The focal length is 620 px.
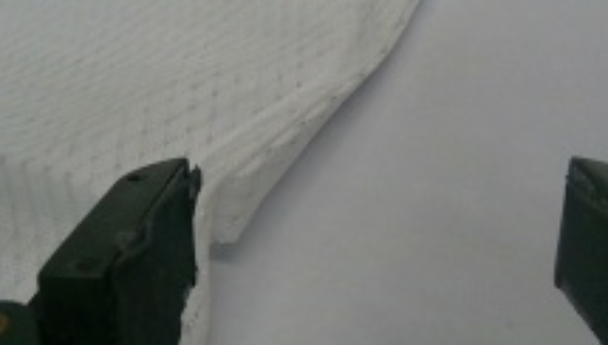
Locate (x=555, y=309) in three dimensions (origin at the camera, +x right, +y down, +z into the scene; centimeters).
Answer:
(6.6, 3.6, 15.8)

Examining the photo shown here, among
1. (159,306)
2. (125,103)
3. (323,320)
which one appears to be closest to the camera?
(159,306)

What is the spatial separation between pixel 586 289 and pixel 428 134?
0.099 metres

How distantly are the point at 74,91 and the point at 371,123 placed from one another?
101mm

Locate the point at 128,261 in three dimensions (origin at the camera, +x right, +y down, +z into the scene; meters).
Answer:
(-0.021, 0.011, 0.076)

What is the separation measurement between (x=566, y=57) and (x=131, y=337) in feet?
0.552

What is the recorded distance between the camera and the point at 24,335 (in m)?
0.070

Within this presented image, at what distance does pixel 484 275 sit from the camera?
0.164m

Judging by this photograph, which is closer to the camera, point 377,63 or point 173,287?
point 173,287

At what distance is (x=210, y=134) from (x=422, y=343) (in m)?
0.089

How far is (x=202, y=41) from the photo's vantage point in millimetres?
215

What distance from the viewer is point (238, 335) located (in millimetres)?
164

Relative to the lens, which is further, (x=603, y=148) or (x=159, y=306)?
(x=603, y=148)

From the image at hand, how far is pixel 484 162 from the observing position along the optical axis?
0.180 metres

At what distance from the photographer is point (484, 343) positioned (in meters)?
0.155

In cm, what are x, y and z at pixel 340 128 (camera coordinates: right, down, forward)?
(1.2, -1.4, 19.1)

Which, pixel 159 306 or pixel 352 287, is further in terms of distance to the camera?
pixel 352 287

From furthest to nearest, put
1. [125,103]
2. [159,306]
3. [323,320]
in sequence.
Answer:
[125,103]
[323,320]
[159,306]

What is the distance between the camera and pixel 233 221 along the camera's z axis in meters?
0.178

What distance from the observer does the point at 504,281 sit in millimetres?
162

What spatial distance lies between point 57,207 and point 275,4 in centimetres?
10.2

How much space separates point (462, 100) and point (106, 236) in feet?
0.450

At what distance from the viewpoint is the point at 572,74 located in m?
0.191
